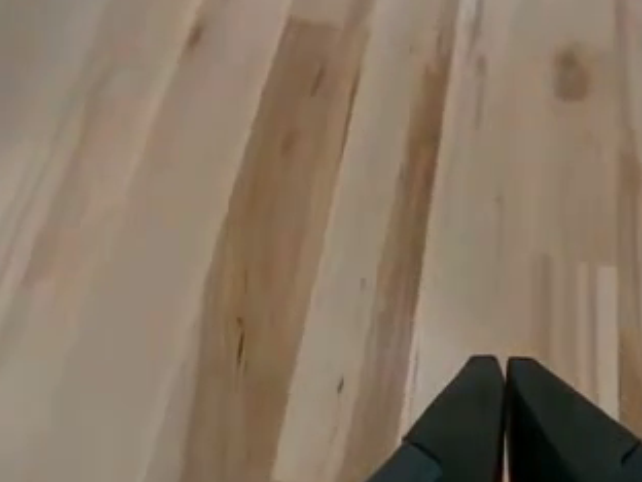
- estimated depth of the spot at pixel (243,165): 31.7 centimeters
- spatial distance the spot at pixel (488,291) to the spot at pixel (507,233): 3.1 centimeters
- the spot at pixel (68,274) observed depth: 29.2 centimeters
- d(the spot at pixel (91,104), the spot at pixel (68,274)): 8.8 centimeters
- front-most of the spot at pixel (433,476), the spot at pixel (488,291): the spot at pixel (433,476)
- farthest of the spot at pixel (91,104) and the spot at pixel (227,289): the spot at pixel (91,104)
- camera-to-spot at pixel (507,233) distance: 29.4 centimeters
